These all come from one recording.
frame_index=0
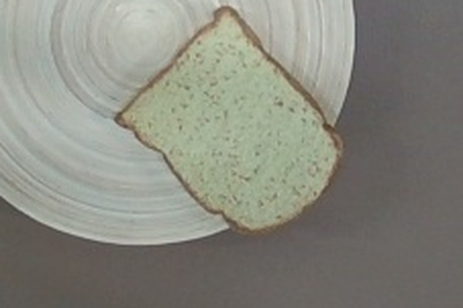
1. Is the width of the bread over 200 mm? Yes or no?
no
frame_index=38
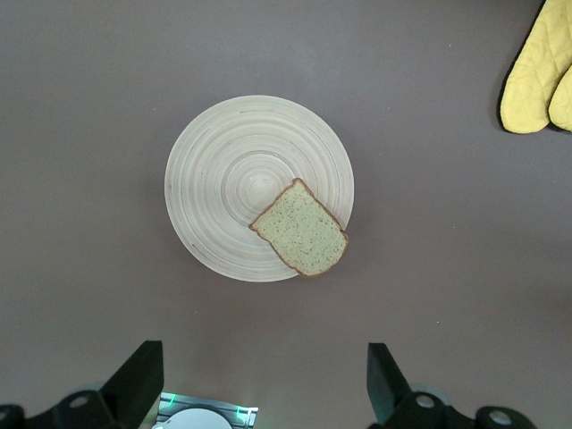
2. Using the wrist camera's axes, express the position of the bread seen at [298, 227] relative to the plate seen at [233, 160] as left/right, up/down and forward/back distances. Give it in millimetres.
right by 105 / down by 108 / forward by 1
